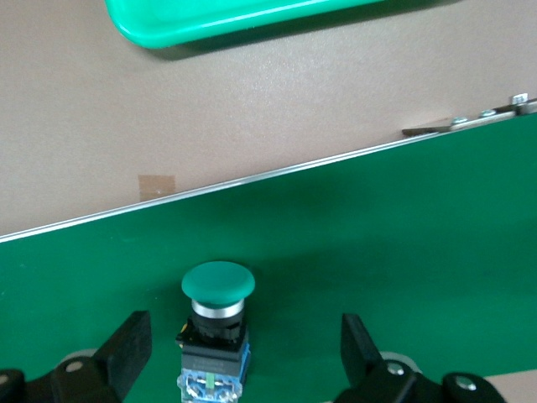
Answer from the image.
Q: If someone blew on the green tray seen at (152, 23) from the side facing away from the middle of the photo, which way would it drift in the image, right or left?
A: right
Q: In a 1x2 grid whose cells are indexed by increasing x, which cell contains the green tray seen at (152, 23), column 0 or column 1?
A: column 0
